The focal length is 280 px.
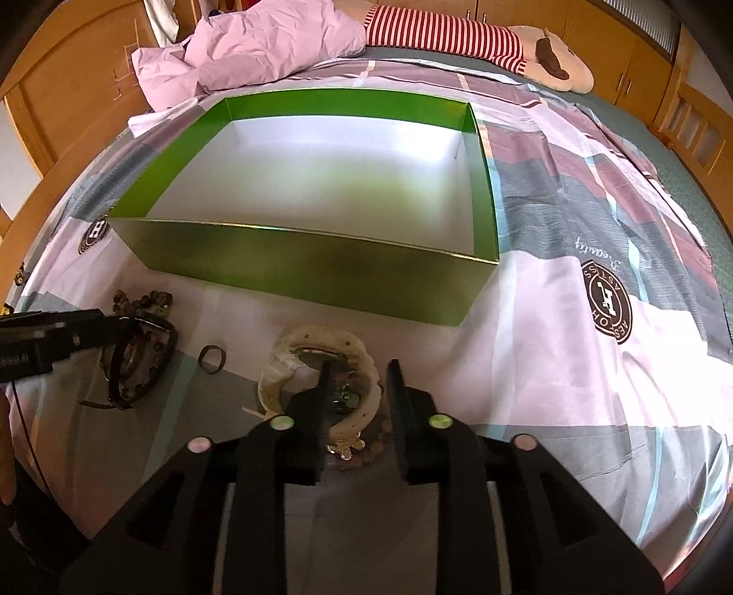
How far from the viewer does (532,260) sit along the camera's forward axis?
197 millimetres

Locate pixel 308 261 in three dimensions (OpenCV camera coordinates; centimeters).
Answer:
(-2.9, -2.0, 14.7)

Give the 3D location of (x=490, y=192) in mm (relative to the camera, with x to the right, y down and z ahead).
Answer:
(73, -60, 141)

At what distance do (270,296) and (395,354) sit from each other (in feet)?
0.310

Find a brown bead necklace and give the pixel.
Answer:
(146, 301)

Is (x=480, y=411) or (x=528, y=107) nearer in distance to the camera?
(x=480, y=411)

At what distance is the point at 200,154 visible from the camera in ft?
0.792

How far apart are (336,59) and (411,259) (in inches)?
25.59

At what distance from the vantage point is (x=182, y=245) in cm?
15.8

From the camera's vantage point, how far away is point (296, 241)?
0.134 m

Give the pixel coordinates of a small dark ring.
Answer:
[212,359]

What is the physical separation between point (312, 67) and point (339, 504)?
2.406ft

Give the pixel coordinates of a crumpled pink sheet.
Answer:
[274,41]

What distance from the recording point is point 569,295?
0.175 meters

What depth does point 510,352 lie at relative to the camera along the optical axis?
0.168 metres

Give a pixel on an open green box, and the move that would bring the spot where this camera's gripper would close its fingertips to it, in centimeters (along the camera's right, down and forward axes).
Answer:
(320, 270), offset (-2.4, -5.2, 2.3)

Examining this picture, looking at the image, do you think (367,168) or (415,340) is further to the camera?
(367,168)

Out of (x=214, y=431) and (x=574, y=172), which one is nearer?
(x=214, y=431)

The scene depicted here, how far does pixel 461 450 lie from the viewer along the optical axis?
0.064m

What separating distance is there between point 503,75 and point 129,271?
779 millimetres

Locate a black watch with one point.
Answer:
(137,361)

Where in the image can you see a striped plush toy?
(458,36)

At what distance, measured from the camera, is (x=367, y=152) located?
0.910 ft
